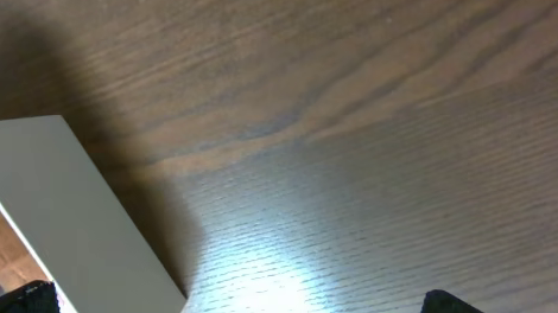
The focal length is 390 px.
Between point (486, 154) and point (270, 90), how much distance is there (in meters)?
0.152

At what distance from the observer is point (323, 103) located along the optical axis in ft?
0.909

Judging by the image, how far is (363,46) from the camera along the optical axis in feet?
0.884

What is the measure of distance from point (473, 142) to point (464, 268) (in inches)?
3.58

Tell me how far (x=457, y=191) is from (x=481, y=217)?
0.98 inches

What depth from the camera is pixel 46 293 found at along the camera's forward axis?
85mm

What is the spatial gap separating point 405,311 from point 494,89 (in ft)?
0.554

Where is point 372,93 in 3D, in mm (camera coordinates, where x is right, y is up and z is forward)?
(62, 43, 274)

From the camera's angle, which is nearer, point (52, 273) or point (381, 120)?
point (52, 273)

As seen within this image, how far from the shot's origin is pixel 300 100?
278 millimetres

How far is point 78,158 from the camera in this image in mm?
283

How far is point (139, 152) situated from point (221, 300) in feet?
0.451

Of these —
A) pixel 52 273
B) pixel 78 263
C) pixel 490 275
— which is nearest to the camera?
pixel 52 273

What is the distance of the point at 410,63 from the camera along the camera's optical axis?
10.59 inches

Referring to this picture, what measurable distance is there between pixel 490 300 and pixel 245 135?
0.704 feet

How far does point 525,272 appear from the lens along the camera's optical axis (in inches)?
11.24

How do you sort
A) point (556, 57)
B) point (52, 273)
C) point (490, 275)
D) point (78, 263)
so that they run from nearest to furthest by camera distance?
point (52, 273), point (78, 263), point (556, 57), point (490, 275)

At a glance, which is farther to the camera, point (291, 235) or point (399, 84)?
point (291, 235)

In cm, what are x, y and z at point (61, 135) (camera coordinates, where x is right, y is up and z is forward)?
(-16.6, 1.6, 27.7)

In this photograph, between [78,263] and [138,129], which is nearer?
[78,263]

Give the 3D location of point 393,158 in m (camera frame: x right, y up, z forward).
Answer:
(0.079, -0.002, 0.280)

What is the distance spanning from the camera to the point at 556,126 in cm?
26.9

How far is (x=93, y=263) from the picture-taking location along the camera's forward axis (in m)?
0.236
